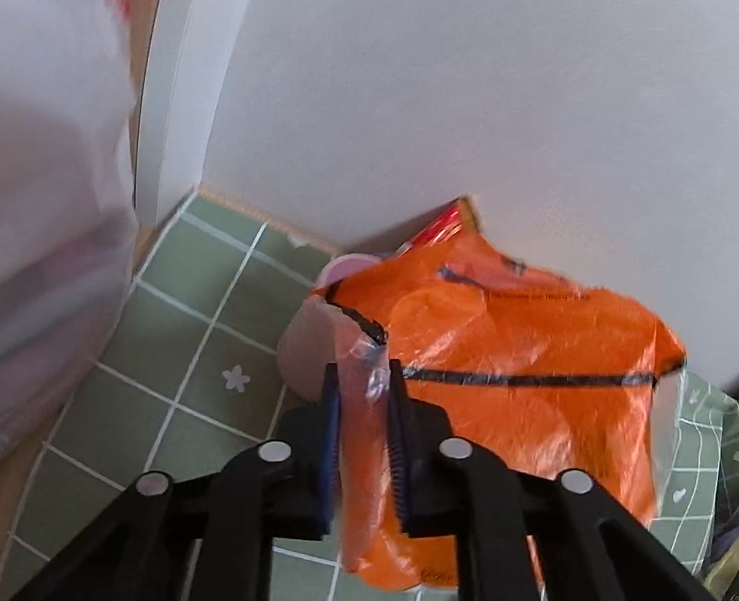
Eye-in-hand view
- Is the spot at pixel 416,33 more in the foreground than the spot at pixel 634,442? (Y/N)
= N
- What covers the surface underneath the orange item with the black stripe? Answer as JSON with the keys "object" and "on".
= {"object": "orange item with black stripe", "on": "green checked cloth"}
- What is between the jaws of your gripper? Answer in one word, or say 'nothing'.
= Bag
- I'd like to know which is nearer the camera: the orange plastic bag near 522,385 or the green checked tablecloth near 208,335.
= orange plastic bag
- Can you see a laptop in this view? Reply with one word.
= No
